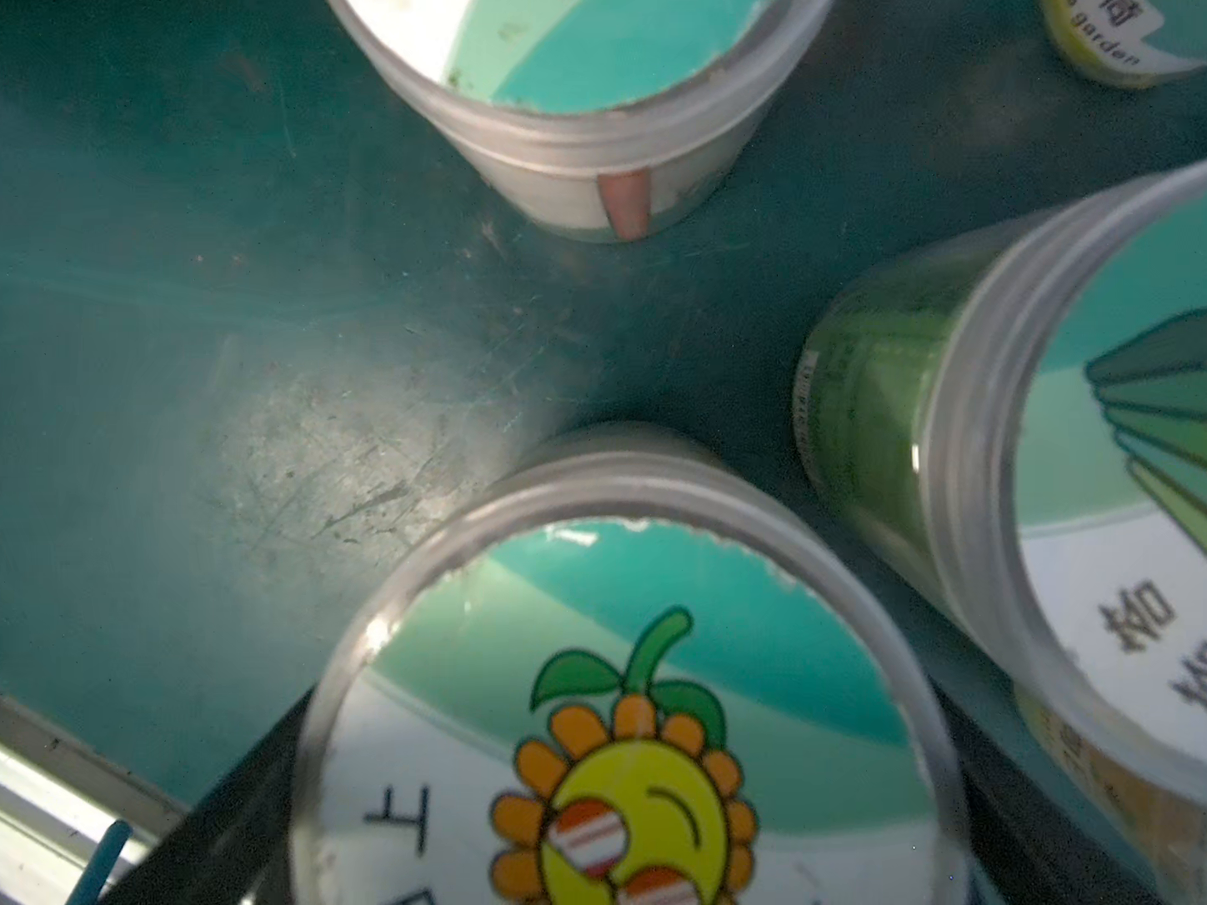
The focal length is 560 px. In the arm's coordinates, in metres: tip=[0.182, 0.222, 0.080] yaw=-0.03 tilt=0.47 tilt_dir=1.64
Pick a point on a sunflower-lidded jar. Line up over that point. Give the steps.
Sunflower-lidded jar: pixel (620, 684)
Where the gripper would land: (616, 710)
Error right in the picture ≈ 0.000 m
Error up in the picture ≈ 0.021 m
Picture right, in the arm's axes = (cos(yaw), sin(yaw)) = (cos(-0.03), sin(-0.03)) = (1.000, -0.030)
Picture up, in the arm's axes = (-sin(yaw), cos(yaw)) = (0.030, 1.000)
Move = error right × picture right + error up × picture up = 0.000 × (1.000, -0.030) + 0.021 × (0.030, 1.000) = (0.001, 0.021) m
Target = tip + move = (0.182, 0.222) + (0.001, 0.021) = (0.183, 0.243) m
Distance to move = √(0.001² + 0.021²) = 0.021 m
Already lined up (within 0.02 m)? 0.021 ≥ 0.02, so no
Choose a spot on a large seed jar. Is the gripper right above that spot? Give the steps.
Large seed jar: pixel (586, 10)
Where the gripper would land: (616, 710)
Error right in the picture ≈ -0.005 m
Error up in the picture ≈ 0.099 m
Picture right, in the arm's axes = (cos(yaw), sin(yaw)) = (cos(-0.03), sin(-0.03)) = (1.000, -0.030)
Picture up, in the arm's axes = (-sin(yaw), cos(yaw)) = (0.030, 1.000)
Move = error right × picture right + error up × picture up = -0.005 × (1.000, -0.030) + 0.099 × (0.030, 1.000) = (-0.002, 0.099) m
Target = tip + move = (0.182, 0.222) + (-0.002, 0.099) = (0.180, 0.321) m
Distance to move = √((-0.002)² + 0.099²) = 0.099 m
Lined up (within 0.02 m)? 0.099 ≥ 0.02, so no
